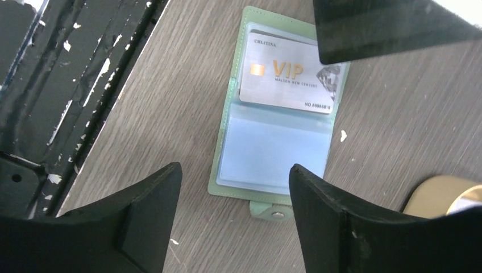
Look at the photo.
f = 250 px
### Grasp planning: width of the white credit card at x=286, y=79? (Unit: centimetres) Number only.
5.5

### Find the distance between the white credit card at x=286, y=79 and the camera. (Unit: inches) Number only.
8.3

